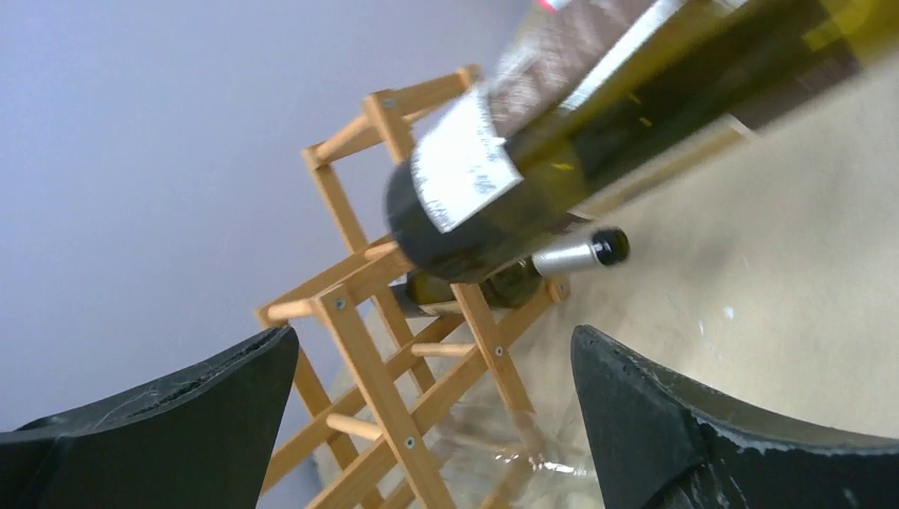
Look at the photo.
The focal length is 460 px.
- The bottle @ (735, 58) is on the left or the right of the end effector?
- The bottle @ (735, 58)? right.
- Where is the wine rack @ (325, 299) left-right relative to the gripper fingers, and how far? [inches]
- About 2.8 inches left, I think.
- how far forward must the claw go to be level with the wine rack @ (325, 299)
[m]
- 0.087 meters or so.
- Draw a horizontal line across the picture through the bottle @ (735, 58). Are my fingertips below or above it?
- The fingertips appear below the bottle @ (735, 58) in the picture.
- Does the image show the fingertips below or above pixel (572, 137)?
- The fingertips appear below pixel (572, 137) in the image.
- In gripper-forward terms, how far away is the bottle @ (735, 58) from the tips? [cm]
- Approximately 3.5 centimeters.
